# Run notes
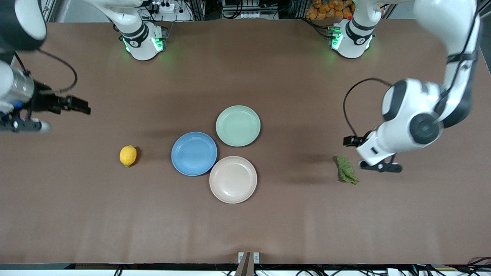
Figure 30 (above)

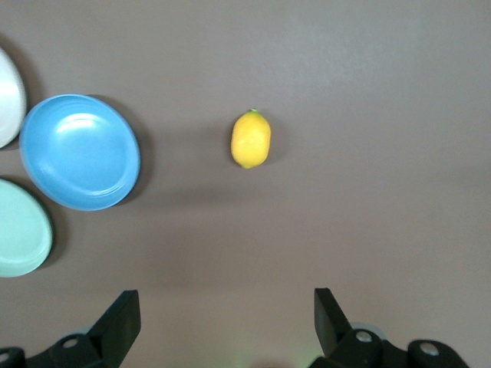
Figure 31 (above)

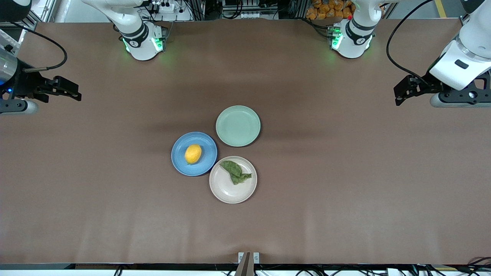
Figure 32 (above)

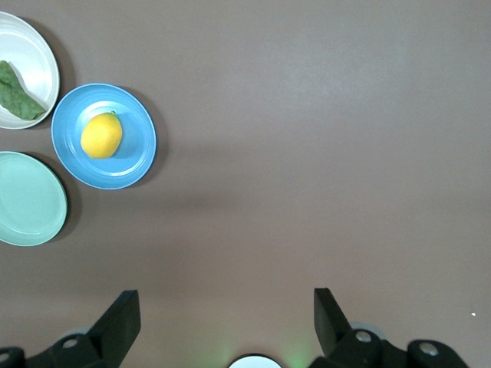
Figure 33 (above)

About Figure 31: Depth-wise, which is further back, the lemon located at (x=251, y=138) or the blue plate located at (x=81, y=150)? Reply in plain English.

From the camera's viewpoint, the farther of the lemon located at (x=251, y=138) and the blue plate located at (x=81, y=150) is the blue plate.

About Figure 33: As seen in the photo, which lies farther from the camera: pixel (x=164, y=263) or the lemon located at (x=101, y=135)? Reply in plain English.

Comparing the lemon located at (x=101, y=135) and pixel (x=164, y=263), the more distant object is pixel (x=164, y=263).

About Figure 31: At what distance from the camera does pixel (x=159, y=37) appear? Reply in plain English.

The camera is separated from pixel (x=159, y=37) by 0.469m.

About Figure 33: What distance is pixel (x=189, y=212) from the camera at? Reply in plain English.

The camera sees pixel (x=189, y=212) at a depth of 0.621m.

